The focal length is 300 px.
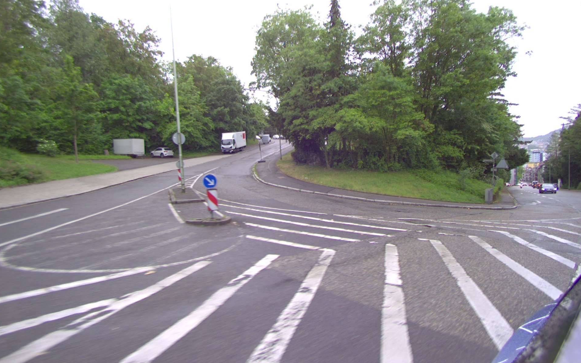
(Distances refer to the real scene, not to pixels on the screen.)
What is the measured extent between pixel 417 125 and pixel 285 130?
1006 cm

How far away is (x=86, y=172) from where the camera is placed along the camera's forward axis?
80.6 feet

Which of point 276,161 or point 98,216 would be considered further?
point 276,161

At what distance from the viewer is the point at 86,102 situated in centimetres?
3016

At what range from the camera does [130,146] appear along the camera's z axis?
42339 mm

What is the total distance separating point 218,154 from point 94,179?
2823 cm

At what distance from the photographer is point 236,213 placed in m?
10.7

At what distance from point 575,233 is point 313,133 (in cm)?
1753

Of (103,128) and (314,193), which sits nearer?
(314,193)

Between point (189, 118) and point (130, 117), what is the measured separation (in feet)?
27.7

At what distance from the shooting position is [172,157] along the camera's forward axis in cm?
4683

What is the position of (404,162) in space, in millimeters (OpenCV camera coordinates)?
(9157, -1446, 24362)

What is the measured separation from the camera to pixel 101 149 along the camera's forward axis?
42184 mm

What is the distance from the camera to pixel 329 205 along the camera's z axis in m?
13.7

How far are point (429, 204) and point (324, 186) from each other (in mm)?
6223

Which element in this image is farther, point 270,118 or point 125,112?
point 125,112

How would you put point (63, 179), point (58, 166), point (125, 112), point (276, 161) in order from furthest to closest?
point (125, 112)
point (276, 161)
point (58, 166)
point (63, 179)

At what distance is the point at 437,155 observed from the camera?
23.1 m

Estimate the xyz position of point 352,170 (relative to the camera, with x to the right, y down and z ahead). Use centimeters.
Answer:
(473, -83, 2321)

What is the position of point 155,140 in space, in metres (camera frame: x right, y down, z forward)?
(-21.85, -6.30, 48.39)

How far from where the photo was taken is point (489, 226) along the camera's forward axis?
922cm

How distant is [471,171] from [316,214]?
21.0 meters

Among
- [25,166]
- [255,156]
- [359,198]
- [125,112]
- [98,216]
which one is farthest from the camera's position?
[125,112]
